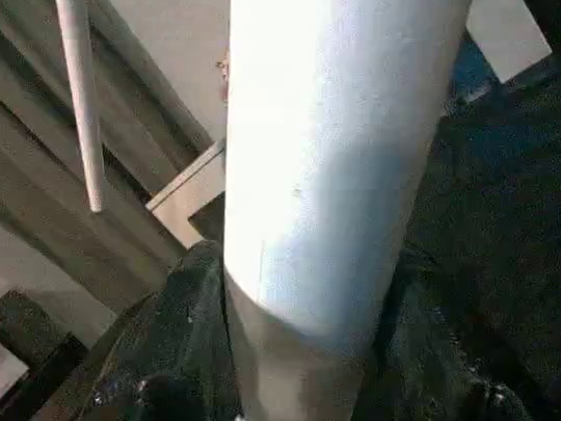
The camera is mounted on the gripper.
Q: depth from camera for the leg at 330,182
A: about 3.0 inches
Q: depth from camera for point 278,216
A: about 3.2 inches
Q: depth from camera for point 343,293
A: about 3.5 inches
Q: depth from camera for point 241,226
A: about 3.4 inches
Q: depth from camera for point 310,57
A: about 2.7 inches
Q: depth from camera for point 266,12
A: about 2.8 inches
